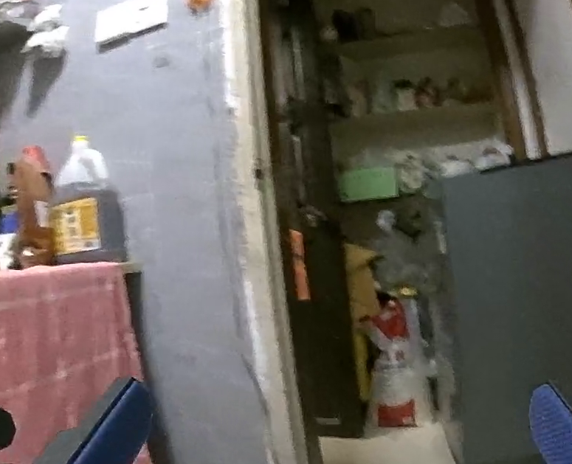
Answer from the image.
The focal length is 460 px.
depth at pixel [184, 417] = 799 millimeters
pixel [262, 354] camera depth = 770 millimeters
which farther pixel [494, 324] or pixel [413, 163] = pixel [413, 163]
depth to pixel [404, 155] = 1954 millimeters
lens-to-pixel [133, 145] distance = 831 millimeters
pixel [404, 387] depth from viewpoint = 1553 millimeters
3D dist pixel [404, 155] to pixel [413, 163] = 76 millimeters
